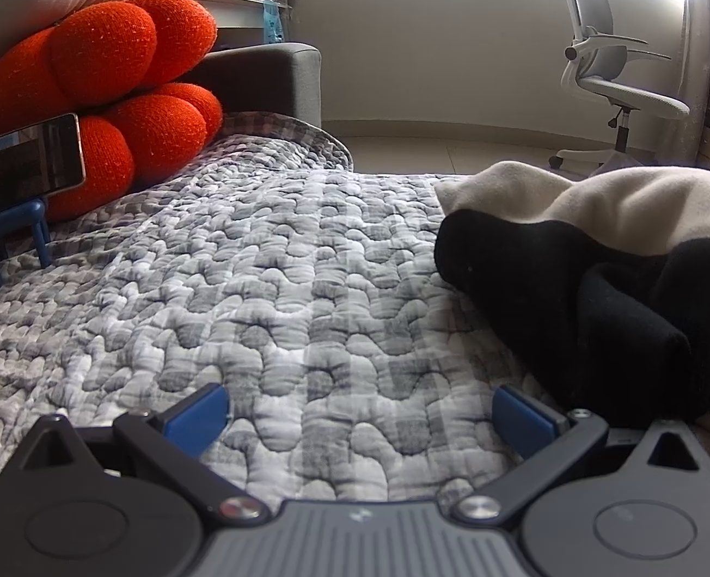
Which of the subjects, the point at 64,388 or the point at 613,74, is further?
the point at 613,74

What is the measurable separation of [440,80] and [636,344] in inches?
83.93

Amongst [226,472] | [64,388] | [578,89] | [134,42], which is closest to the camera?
[226,472]

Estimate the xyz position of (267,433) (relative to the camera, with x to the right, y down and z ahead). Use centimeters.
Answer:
(-3.3, 5.3, 14.2)

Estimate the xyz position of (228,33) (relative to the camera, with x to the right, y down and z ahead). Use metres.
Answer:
(-0.575, -1.161, 1.525)

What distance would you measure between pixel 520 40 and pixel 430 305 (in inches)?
84.62

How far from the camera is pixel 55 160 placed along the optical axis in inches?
11.19

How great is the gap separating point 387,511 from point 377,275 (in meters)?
0.177

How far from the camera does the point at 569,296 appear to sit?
0.158m

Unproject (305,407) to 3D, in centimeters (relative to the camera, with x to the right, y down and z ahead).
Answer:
(-1.9, 4.6, 15.3)

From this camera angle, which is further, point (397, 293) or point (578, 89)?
point (578, 89)

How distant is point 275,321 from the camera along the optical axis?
0.192m

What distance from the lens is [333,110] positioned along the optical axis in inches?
80.41

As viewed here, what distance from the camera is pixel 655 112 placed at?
1157 mm

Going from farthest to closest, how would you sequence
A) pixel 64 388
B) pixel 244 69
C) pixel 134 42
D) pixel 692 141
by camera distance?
pixel 692 141, pixel 244 69, pixel 134 42, pixel 64 388

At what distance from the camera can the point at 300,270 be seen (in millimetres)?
229

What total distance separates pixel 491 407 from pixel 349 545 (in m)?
0.099

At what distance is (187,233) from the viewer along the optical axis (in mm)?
274

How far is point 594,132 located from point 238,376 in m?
2.413

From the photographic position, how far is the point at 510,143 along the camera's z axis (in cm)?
201.9

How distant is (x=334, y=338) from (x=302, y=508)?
127 millimetres

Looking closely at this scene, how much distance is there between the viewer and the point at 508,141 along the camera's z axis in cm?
201.3

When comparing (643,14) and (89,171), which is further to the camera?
(643,14)
